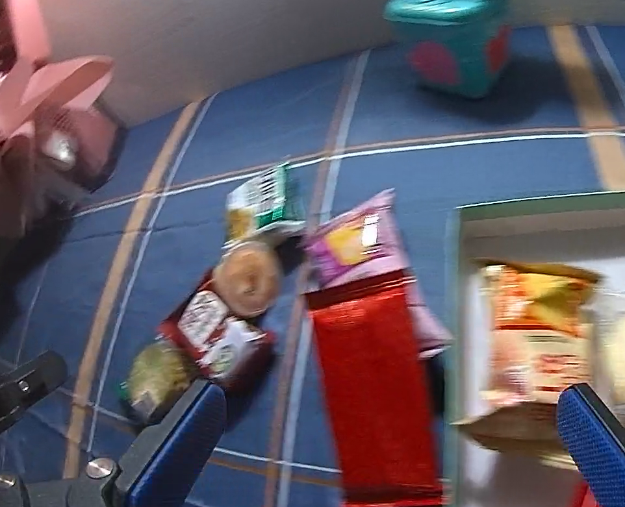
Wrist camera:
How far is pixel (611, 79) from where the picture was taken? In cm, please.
23.7

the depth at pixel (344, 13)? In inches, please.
13.9

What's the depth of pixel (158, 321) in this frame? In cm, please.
31.4

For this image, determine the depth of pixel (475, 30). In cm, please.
23.2

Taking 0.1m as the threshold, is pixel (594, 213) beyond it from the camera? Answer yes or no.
Yes

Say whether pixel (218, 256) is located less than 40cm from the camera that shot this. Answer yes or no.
Yes

